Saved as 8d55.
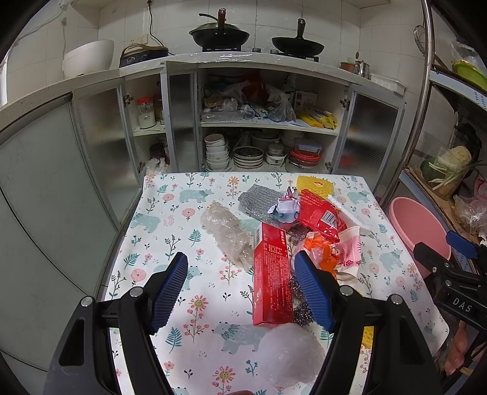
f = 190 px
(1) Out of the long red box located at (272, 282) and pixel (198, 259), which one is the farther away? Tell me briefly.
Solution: pixel (198, 259)
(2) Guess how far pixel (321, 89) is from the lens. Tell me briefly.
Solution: Roughly 102.1 centimeters.
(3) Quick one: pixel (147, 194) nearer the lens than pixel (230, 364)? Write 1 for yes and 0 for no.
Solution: 0
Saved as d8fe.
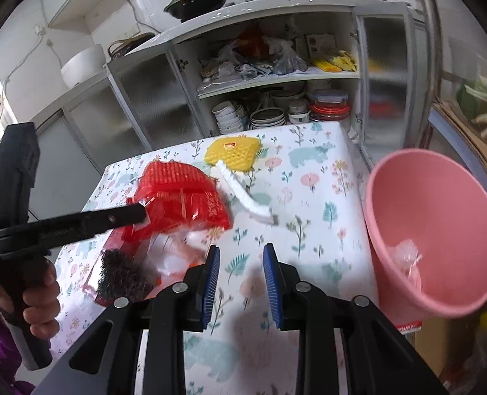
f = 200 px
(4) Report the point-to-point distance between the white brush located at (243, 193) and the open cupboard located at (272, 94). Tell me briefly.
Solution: Just about 113.9 centimeters.
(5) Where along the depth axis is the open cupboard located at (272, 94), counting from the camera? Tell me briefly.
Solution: Roughly 112.2 centimeters.
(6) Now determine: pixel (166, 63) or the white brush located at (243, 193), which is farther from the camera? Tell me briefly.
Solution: Looks like pixel (166, 63).
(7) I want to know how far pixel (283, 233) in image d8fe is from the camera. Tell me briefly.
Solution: About 19.3 centimeters.
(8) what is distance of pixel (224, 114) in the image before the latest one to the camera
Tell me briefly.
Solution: Maybe 90.9 centimeters.
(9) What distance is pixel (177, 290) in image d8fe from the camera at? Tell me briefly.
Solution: It's about 7.5 centimeters away.
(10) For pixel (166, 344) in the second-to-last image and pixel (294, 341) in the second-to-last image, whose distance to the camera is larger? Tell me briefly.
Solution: Pixel (166, 344) in the second-to-last image.
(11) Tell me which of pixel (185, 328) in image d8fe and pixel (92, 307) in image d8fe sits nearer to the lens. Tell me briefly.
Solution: Pretty sure it's pixel (185, 328) in image d8fe.
